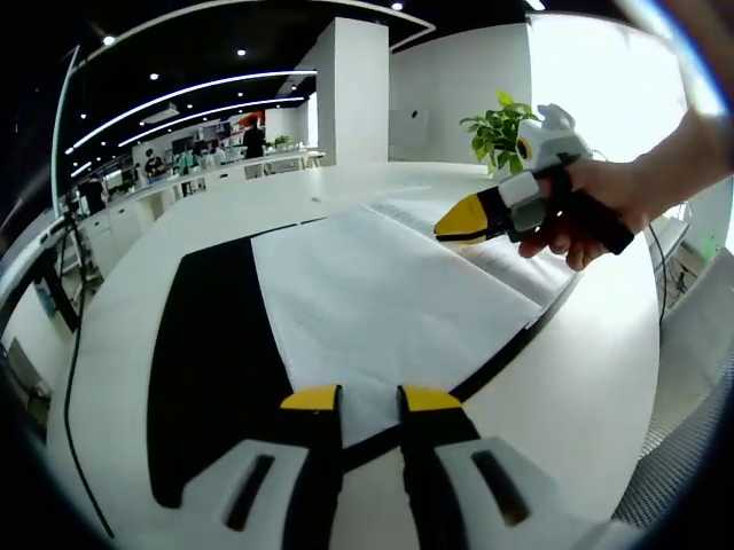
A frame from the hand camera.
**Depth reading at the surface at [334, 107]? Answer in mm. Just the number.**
2250

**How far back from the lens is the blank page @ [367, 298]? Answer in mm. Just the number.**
189

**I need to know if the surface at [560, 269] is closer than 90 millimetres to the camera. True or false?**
False.

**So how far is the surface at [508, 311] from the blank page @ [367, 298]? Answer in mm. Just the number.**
113

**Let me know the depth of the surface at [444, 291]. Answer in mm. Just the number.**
189

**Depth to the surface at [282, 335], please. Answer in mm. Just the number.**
157

